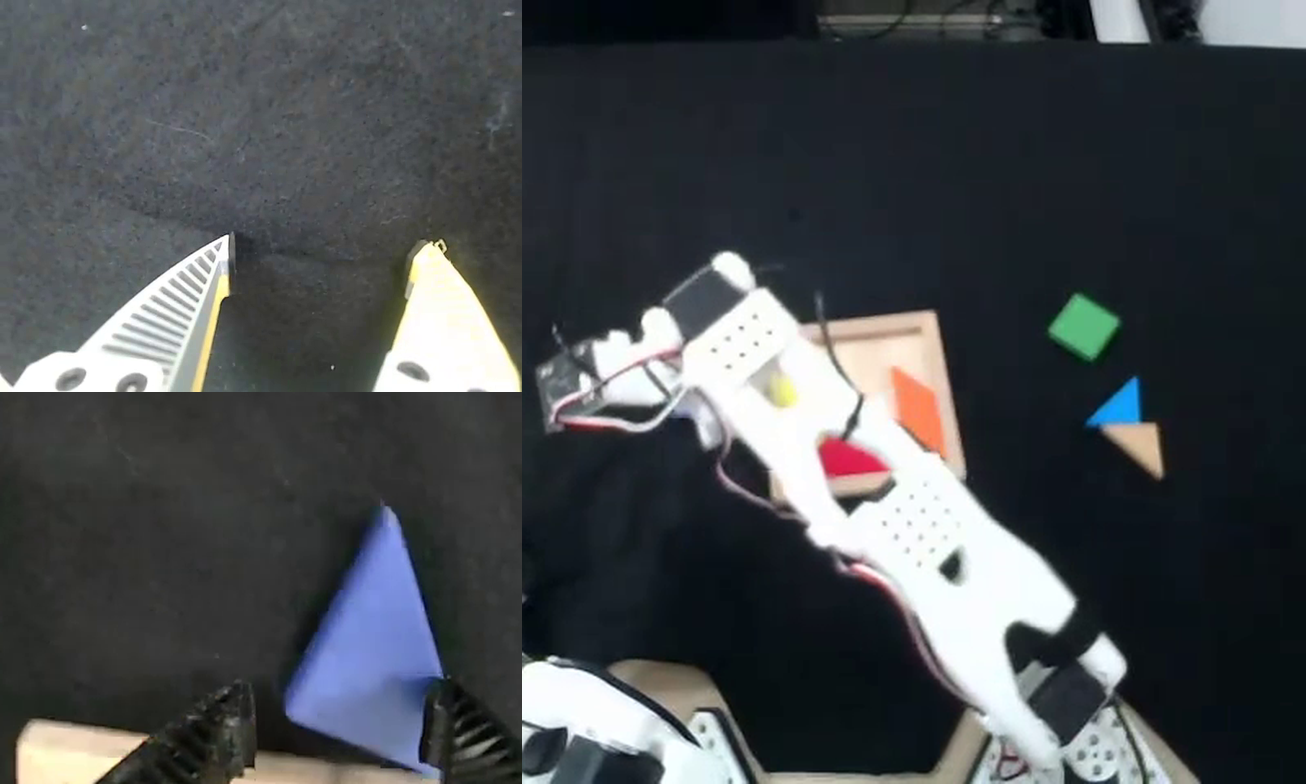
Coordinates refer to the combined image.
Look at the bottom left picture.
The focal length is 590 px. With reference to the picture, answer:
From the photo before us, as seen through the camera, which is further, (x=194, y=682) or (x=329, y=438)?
(x=194, y=682)

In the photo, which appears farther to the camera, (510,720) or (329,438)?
(510,720)

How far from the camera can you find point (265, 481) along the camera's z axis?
5.02 inches

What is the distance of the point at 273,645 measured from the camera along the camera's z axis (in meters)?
0.141

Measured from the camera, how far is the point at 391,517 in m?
0.128

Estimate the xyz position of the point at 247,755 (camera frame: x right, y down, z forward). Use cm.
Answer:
(-0.3, 3.6, 12.7)

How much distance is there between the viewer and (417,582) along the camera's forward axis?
13.5 cm

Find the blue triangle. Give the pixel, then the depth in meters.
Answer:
[369,646], 0.138 meters

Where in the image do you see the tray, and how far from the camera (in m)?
[75,751], 0.143 m

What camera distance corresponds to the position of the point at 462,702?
0.401 feet

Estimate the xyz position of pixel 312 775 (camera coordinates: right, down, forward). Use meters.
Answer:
(0.013, 0.049, 0.152)

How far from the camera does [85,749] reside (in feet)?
0.471

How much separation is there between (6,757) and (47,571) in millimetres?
51

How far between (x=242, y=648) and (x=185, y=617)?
0.051 ft

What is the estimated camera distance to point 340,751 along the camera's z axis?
154 millimetres

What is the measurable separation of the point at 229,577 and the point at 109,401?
1.69 inches

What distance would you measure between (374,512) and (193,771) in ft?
0.217

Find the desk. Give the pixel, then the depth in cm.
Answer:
(75, 448), 12.2 cm

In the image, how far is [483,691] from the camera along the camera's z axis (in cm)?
14.5

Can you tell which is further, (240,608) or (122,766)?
(240,608)
